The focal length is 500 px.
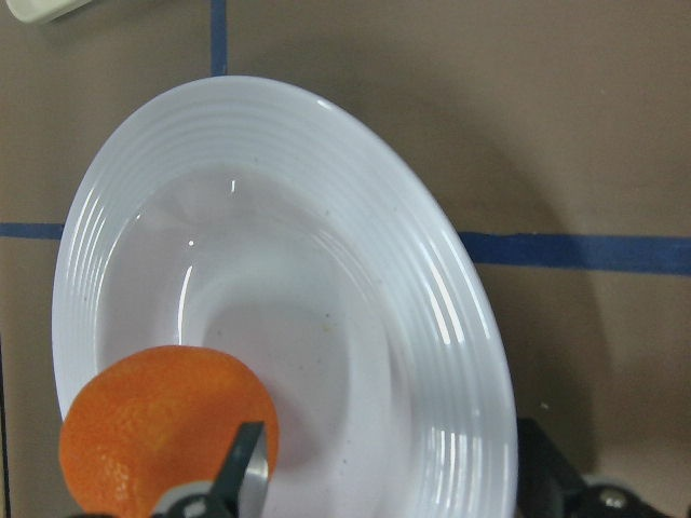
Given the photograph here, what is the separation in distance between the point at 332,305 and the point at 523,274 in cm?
6.8

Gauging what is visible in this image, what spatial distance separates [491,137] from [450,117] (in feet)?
0.05

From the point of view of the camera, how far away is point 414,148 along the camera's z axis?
0.555 feet

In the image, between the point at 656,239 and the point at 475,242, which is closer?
the point at 656,239

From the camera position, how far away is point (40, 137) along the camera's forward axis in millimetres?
311

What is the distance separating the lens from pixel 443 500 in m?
0.14

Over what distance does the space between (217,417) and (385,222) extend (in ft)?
0.29

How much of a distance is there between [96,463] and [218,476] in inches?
2.57

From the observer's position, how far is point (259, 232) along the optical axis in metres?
0.19

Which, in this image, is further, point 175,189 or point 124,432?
point 175,189

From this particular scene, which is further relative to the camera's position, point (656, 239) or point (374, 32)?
point (374, 32)

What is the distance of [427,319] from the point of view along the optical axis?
14.0cm

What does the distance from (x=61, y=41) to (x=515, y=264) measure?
28.7 cm

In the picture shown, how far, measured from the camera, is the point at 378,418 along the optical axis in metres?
0.17

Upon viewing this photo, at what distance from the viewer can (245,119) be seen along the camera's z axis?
16.9 centimetres

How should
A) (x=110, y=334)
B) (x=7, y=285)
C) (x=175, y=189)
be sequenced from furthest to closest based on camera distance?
(x=7, y=285)
(x=110, y=334)
(x=175, y=189)

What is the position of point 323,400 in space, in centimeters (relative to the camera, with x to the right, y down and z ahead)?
(-0.9, 5.4, 19.1)

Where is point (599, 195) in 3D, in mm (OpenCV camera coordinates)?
(70, -18, 139)

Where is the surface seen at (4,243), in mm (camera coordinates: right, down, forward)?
(-240, -11, 350)

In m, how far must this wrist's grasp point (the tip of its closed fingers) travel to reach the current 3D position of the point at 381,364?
0.02

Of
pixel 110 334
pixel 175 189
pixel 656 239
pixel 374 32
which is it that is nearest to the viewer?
pixel 656 239

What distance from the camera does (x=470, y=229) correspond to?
0.526ft

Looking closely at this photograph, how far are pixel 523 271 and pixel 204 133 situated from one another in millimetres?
120

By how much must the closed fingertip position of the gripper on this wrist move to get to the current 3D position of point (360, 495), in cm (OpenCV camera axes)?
(-0.7, 2.7, 1.9)

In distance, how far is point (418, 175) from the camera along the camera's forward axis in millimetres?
169

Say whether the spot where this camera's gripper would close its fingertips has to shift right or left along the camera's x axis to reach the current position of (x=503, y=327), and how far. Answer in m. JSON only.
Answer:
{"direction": "right", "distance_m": 0.037}

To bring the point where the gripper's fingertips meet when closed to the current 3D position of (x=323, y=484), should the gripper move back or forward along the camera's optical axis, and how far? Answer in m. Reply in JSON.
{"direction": "forward", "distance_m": 0.033}
